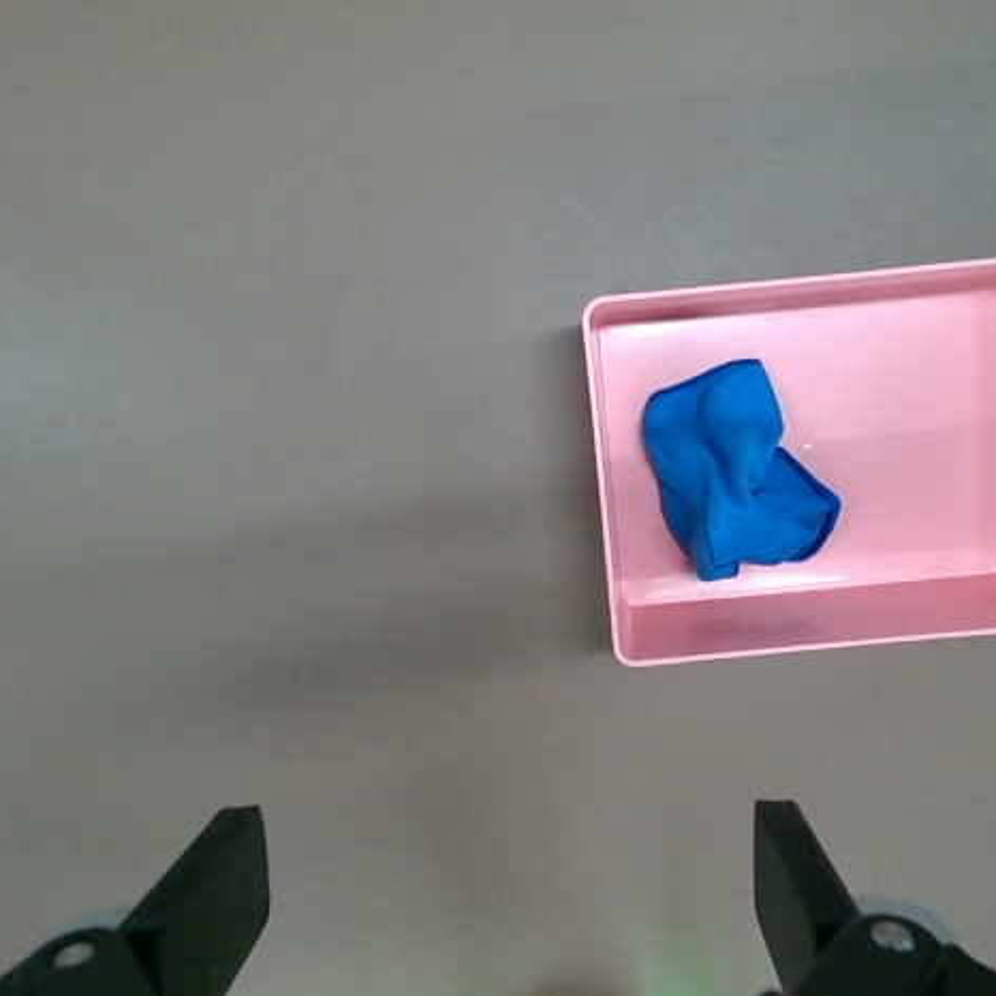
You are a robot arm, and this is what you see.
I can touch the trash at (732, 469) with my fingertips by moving 0.13 m right, 0.05 m up and 0.40 m forward.
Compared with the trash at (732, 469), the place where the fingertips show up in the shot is lower.
